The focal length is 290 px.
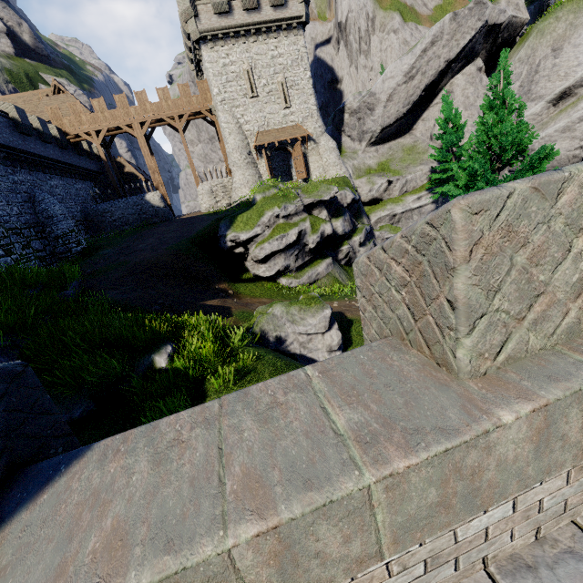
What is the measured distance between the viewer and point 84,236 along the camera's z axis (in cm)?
2777

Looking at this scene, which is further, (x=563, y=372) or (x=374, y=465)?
(x=563, y=372)

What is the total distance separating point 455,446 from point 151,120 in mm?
36470

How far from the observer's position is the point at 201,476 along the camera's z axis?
1.43 metres

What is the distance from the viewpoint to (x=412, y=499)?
131cm

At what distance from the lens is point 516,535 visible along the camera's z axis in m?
1.66

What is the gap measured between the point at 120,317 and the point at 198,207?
7287cm

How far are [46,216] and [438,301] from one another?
92.8 feet

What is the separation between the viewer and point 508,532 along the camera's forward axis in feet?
5.35

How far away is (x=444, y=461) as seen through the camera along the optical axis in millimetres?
1296

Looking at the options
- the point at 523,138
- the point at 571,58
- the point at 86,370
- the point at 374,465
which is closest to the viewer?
the point at 374,465

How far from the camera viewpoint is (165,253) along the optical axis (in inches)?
696

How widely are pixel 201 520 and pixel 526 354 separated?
187 cm

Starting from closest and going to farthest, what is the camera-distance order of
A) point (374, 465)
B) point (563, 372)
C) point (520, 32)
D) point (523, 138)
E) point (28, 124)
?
point (374, 465) → point (563, 372) → point (523, 138) → point (28, 124) → point (520, 32)

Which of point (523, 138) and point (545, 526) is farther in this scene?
point (523, 138)

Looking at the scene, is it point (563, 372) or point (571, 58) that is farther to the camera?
point (571, 58)

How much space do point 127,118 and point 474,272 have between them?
36.3 meters

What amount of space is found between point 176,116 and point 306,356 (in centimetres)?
3020

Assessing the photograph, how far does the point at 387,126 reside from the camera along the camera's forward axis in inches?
1351

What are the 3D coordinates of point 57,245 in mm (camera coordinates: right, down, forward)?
(-17697, -3484, 22078)

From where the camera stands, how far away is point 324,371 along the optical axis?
198 centimetres

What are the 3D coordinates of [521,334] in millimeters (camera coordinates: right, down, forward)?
(1264, 238, 1602)

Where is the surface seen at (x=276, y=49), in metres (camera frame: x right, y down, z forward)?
(-1.42, -22.87, 27.56)
